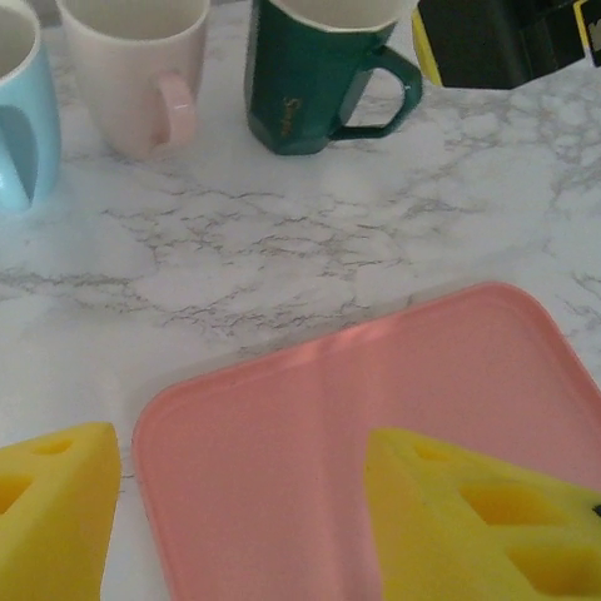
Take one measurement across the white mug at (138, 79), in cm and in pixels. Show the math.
Physical size ≈ 7.1 cm
Opposite edges: (77, 79), (200, 79)
Apparent size = 200 - 77 = 123 px
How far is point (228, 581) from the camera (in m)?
0.23
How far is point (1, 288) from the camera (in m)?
0.29
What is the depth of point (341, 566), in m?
0.24
